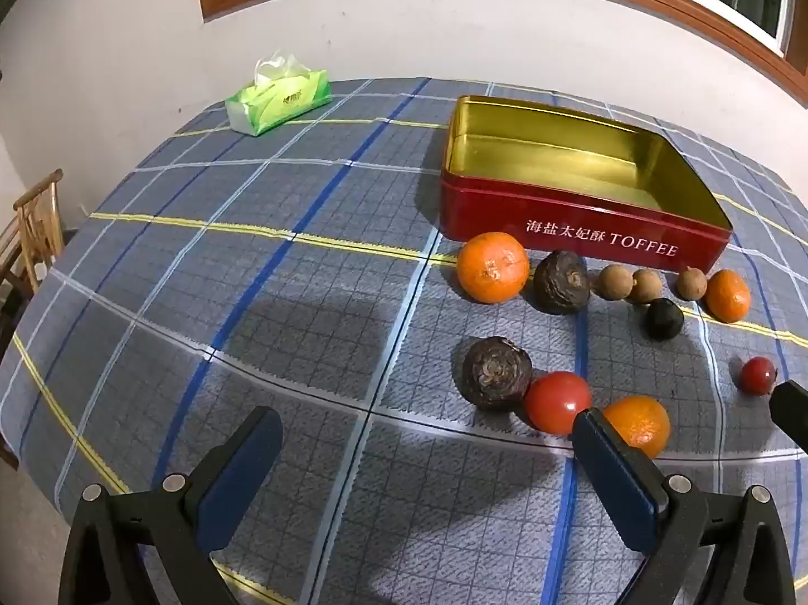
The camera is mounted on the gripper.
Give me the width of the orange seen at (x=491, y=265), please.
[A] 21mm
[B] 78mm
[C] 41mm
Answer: C
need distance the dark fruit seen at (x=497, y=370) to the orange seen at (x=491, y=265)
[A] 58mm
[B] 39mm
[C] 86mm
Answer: A
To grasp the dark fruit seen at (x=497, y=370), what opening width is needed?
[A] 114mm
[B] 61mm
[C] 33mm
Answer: C
